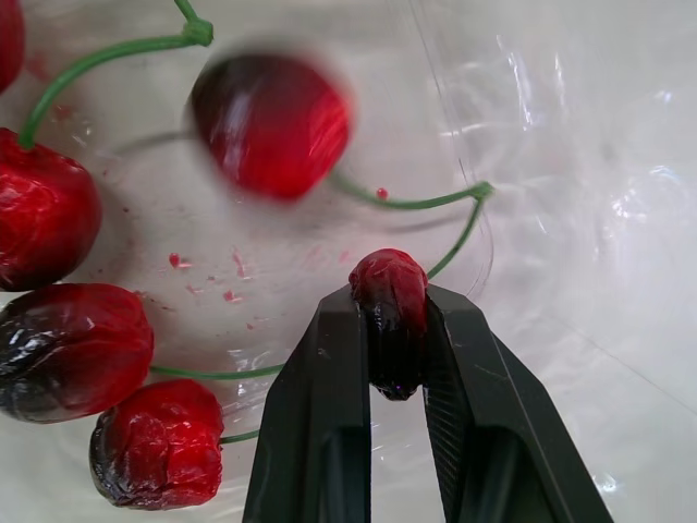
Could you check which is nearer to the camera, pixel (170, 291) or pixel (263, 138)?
Pixel (263, 138)
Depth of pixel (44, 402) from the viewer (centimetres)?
Around 8.4 centimetres
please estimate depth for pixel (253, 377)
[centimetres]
Around 11.9 centimetres
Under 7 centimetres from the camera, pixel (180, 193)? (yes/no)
No
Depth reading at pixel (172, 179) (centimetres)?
Around 10.1 centimetres
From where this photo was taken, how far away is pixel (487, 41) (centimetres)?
Around 10.9 centimetres
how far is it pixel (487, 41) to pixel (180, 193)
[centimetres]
Around 8.7 centimetres
